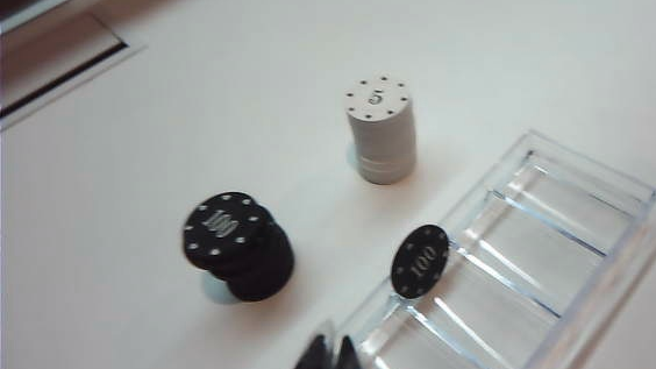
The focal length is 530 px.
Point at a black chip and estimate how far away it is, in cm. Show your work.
Pixel: (420, 261)
Opposite edges: (402, 296), (437, 226)
Size in the image = √((437 - 402)² + (296 - 226)²) = 78 px
Physical size ≈ 3.8 cm
Depth = focal length · physical size / size in the image = 530 · 3.8 / 78 = 25.8 cm
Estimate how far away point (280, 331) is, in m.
0.270
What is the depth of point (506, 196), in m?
0.304
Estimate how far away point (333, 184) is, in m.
0.331
